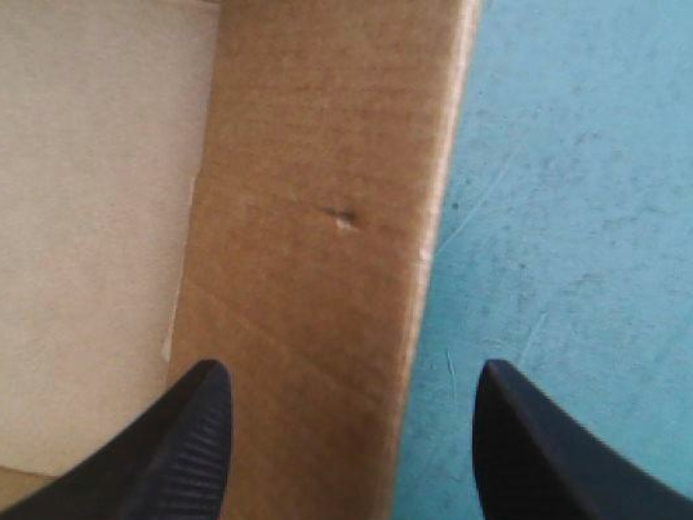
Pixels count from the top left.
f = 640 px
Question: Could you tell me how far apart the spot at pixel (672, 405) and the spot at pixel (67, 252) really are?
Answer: About 21.5cm

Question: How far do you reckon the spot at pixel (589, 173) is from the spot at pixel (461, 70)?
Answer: About 13.0cm

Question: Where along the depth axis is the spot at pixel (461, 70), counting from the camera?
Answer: About 10.4cm

